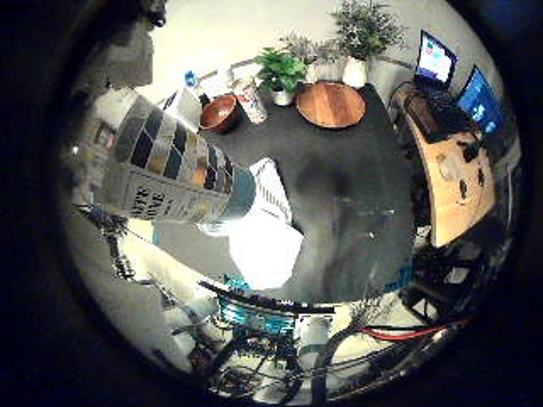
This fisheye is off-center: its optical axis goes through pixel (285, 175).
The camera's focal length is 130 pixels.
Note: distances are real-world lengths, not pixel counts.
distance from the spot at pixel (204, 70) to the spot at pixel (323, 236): 93.6 centimeters
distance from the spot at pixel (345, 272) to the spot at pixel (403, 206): 26.3 centimeters
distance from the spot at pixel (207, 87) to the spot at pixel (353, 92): 79.7 centimeters
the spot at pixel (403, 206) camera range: 30.1 centimeters
